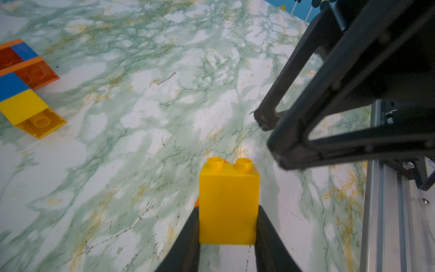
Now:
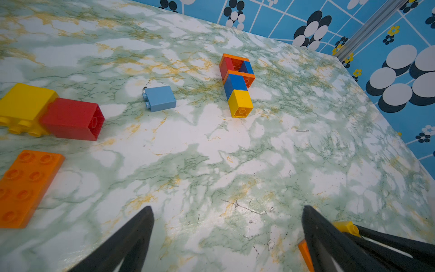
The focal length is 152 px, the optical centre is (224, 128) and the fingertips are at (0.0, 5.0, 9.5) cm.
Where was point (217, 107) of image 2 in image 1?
[4, 143]
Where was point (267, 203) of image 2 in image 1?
[140, 204]
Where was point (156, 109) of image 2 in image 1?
out of view
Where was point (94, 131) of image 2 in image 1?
out of view
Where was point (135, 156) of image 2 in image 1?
out of view
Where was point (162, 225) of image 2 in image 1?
out of view
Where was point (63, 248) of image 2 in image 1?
out of view
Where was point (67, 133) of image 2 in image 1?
out of view
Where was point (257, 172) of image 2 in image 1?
[110, 180]
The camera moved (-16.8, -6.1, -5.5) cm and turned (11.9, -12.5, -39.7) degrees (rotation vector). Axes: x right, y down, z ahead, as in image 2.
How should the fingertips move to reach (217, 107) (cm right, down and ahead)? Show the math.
In image 1: (4, 143)
Lens distortion: small
With the camera's turn undone = (4, 143) rotated by (-11.9, 12.5, 39.7) degrees = (108, 66)
Shift in x = 108 - 217 = -109 px
Pixels from centre = 108 - 224 = -116 px
Depth = (focal length * move right - pixels from centre * move ahead) / shift = (152 * (-16.8) - (-116) * (-5.5)) / (-109) = (-2553.6 - 638) / (-109) = -3191.6 / (-109) = 29.3 cm
Right of the camera: about -1.3 cm
Down from the camera: about -3.8 cm
From the fingertips = (right, down, depth) - fingertips = (-1.3, -3.8, 29.3) - (0.0, 5.0, 9.5) = (-1.3, -8.8, 19.8) cm
Between the fingers? no
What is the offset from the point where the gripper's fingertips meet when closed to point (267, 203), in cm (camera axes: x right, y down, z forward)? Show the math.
In image 1: (140, 204)
Lens distortion: small
With the camera's turn undone = (140, 204) rotated by (-11.9, 12.5, 39.7) degrees = (135, 172)
Shift in x = 135 - 267 = -132 px
Pixels from centre = 135 - 224 = -89 px
Depth = (focal length * move right - pixels from centre * move ahead) / shift = (152 * (-16.8) - (-89) * (-5.5)) / (-132) = (-2553.6 - 489.5) / (-132) = -3043.1 / (-132) = 23.1 cm
Right of the camera: about 6.6 cm
Down from the camera: about 10.7 cm
From the fingertips = (right, down, depth) - fingertips = (6.6, 10.7, 23.1) - (0.0, 5.0, 9.5) = (6.6, 5.7, 13.6) cm
Between the fingers? no
